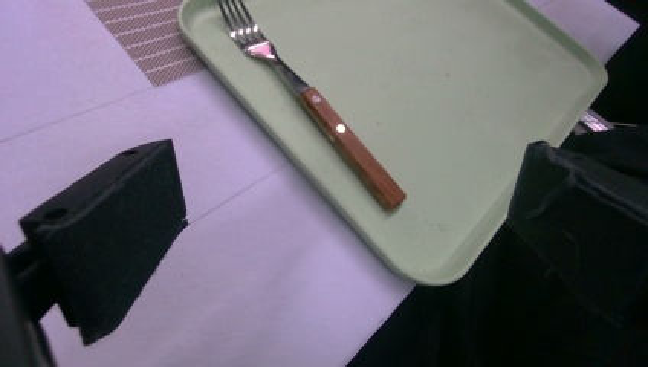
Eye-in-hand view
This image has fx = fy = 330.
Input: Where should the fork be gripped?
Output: By its wooden handle
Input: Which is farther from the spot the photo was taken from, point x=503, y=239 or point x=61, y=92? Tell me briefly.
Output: Point x=503, y=239 sits farther back.
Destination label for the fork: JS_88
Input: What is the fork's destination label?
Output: JS_88
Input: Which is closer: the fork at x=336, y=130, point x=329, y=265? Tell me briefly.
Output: Point x=329, y=265, I think.
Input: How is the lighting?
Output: The scene is fairly evenly lit, with a slight purple tint on the white surface.
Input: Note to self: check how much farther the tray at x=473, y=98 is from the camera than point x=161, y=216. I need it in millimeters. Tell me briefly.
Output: 213 millimeters farther.
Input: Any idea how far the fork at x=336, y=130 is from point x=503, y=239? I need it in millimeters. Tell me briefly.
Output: I'd say 140 millimeters.
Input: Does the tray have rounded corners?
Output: Yes, the tray's corners are rounded.
